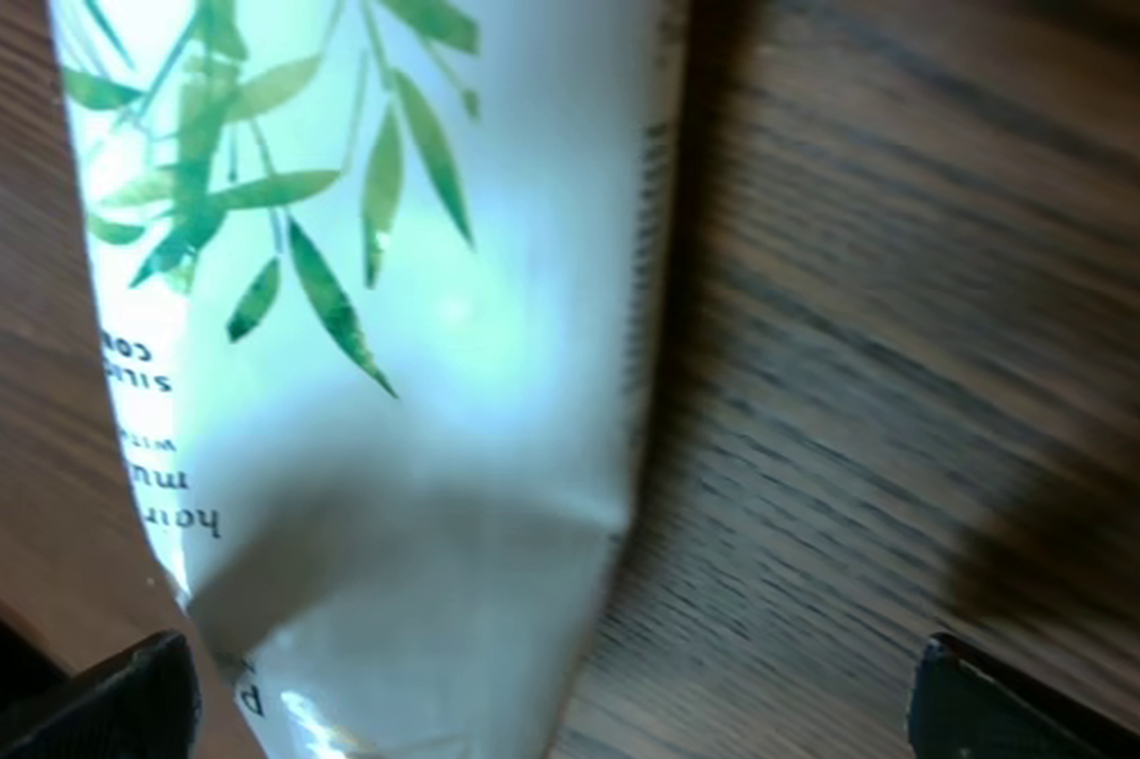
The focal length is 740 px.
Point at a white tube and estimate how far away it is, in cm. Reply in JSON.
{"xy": [379, 166], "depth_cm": 6.6}
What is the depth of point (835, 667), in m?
0.116
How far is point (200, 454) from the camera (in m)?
0.080
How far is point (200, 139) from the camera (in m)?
0.064
